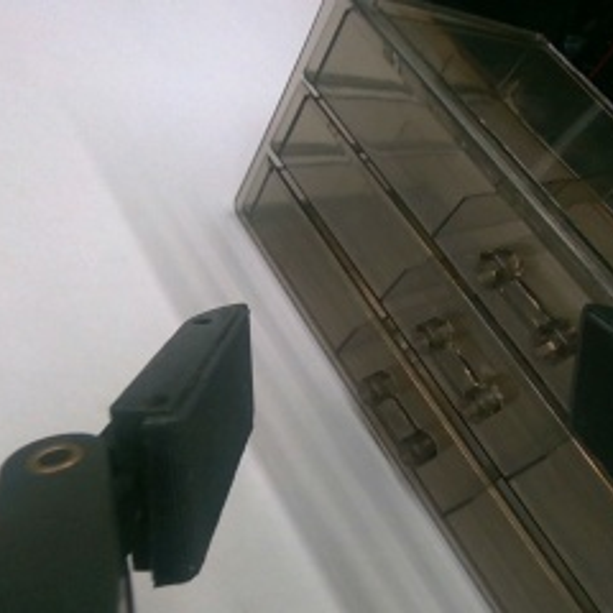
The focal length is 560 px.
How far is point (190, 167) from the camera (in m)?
0.25
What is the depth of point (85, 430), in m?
0.16
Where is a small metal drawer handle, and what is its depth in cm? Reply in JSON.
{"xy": [501, 269], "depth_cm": 14.9}
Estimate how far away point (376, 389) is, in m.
0.19
